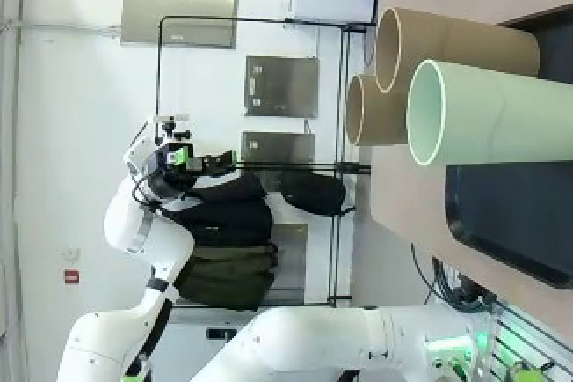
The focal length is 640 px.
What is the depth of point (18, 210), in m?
4.153
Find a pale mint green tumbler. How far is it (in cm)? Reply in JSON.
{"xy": [471, 117], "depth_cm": 47.4}
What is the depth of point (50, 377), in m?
4.299
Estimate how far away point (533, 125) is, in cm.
49.1
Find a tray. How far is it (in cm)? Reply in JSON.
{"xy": [533, 217], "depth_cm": 63.6}
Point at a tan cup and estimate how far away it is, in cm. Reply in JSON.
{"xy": [412, 37], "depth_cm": 57.4}
